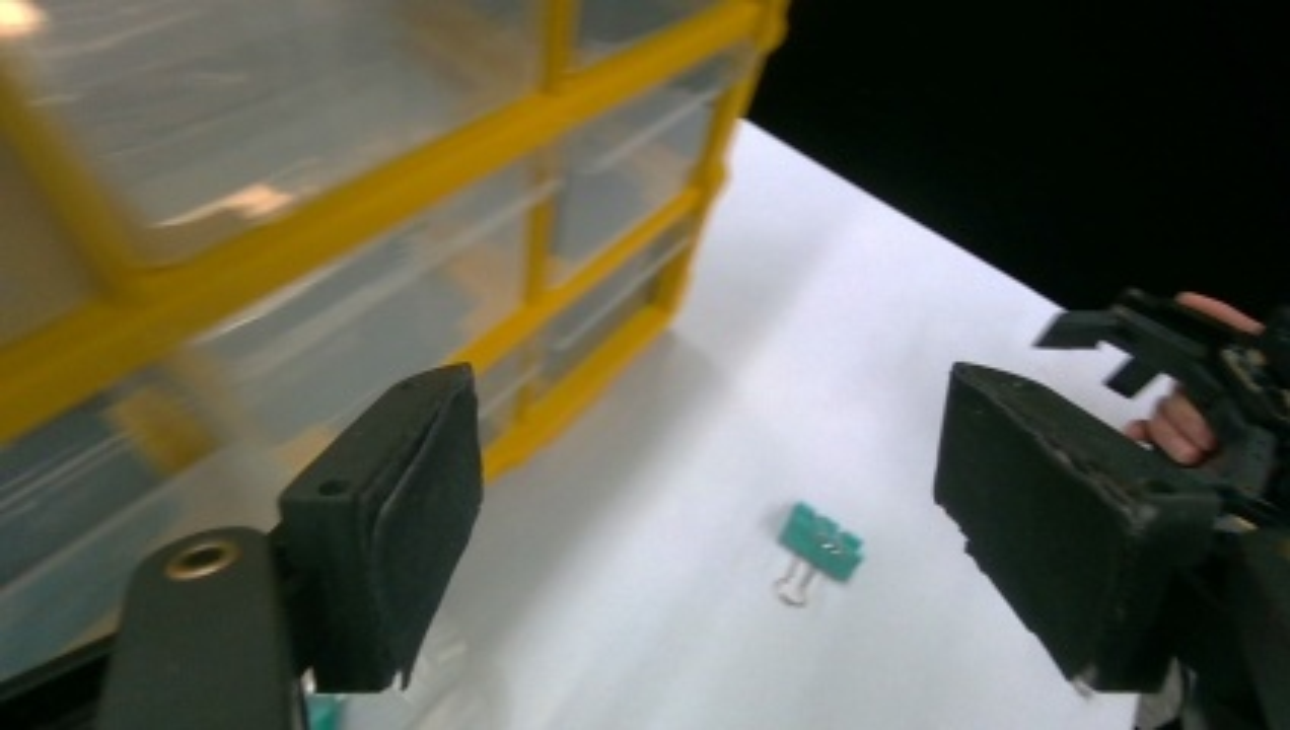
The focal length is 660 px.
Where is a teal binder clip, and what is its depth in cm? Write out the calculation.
Pixel: (822, 542)
Edge pixels: (786, 600), (833, 525)
Apparent size = √((833 − 786)² + (600 − 525)²) = 89 px
Real size ≈ 4.7 cm
Depth = focal length × real size ÷ apparent size = 660 × 4.7 ÷ 89 = 34.9 cm
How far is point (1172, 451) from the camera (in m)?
0.36
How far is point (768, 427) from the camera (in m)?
0.41
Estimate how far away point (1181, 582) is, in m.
0.07
